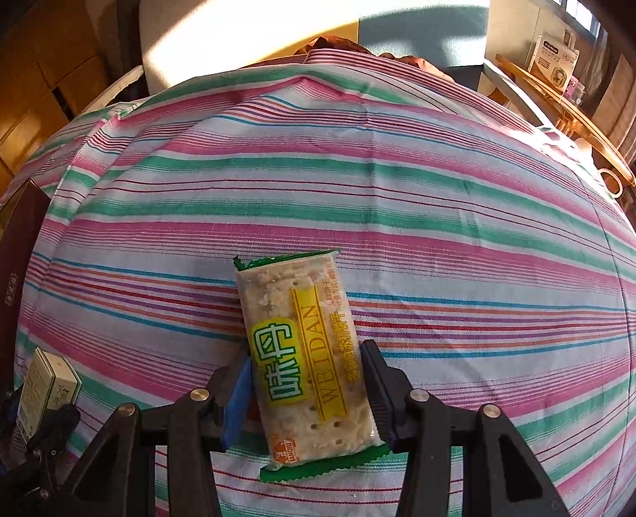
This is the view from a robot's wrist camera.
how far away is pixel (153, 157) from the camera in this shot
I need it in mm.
about 172 millimetres
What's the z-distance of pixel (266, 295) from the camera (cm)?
about 11.1 centimetres
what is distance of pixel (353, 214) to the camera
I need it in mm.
about 158 millimetres
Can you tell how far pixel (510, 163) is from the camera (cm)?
about 19.5 centimetres
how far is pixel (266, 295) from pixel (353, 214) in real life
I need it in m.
about 0.079 metres
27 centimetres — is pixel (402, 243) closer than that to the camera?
yes
